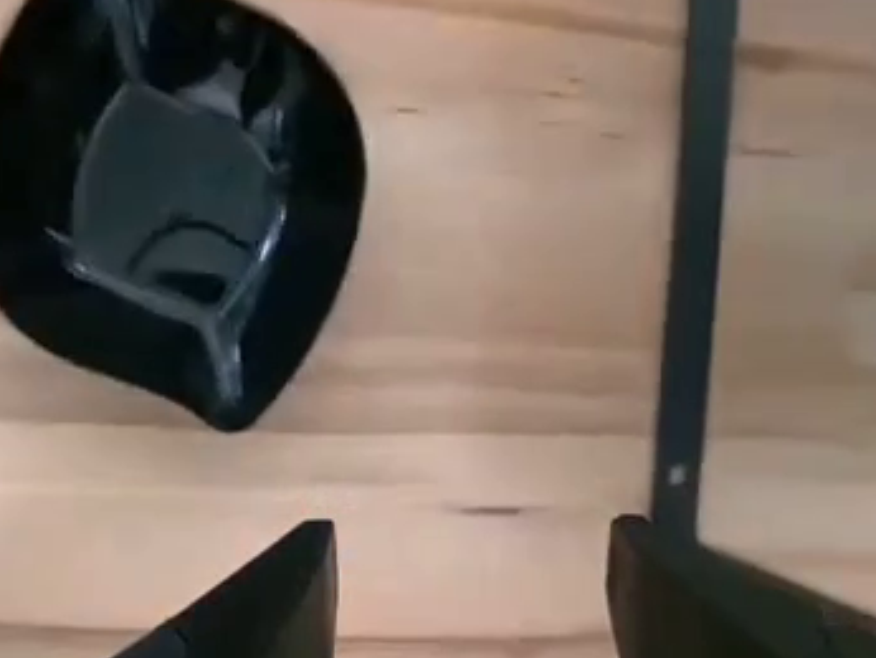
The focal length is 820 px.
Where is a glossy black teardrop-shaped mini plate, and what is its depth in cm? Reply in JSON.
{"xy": [163, 193], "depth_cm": 17.4}
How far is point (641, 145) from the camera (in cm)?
23.2
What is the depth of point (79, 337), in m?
0.174
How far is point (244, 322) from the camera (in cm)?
18.1
